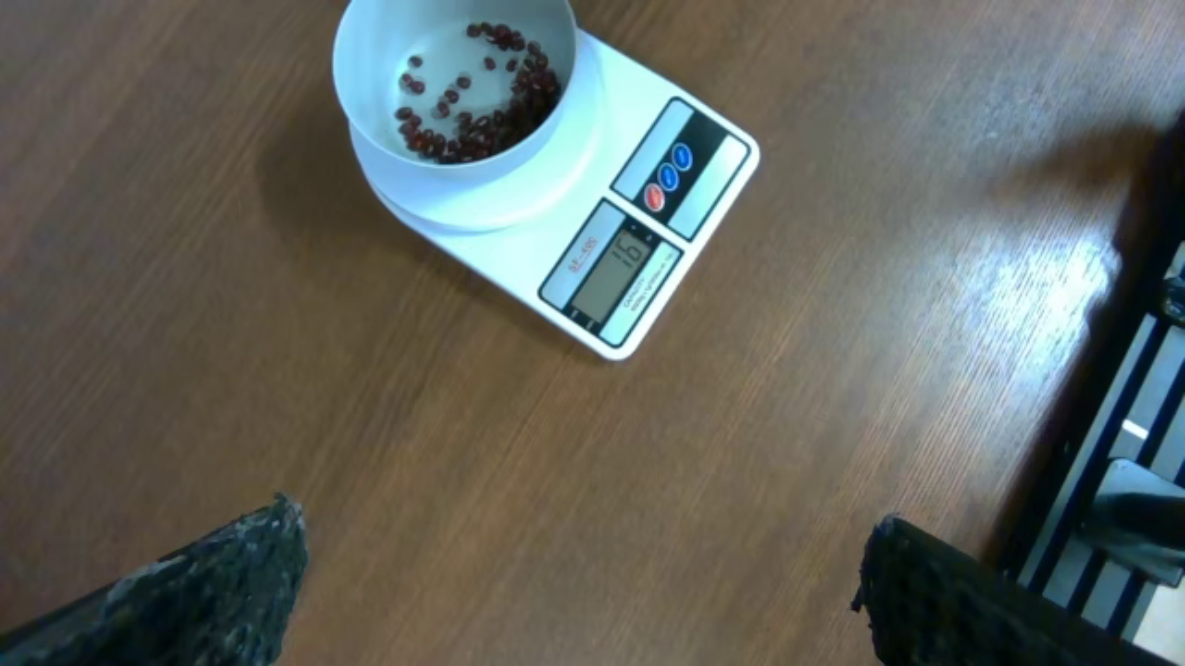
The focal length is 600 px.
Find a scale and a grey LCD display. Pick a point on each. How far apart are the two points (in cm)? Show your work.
Scale: pixel (598, 219), depth ≈ 33.7 cm
Grey LCD display: pixel (623, 259), depth ≈ 33.6 cm
Gap across the image ≈ 2.7 cm
Depth gap = 33.7 - 33.6 = 0.1 cm
Distance = sqrt(gap across the image^2 + depth gap^2) = sqrt(2.7^2 + 0.1^2) = 2.7 cm
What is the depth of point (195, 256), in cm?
36.9
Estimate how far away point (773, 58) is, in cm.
37.0
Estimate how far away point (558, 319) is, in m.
0.331
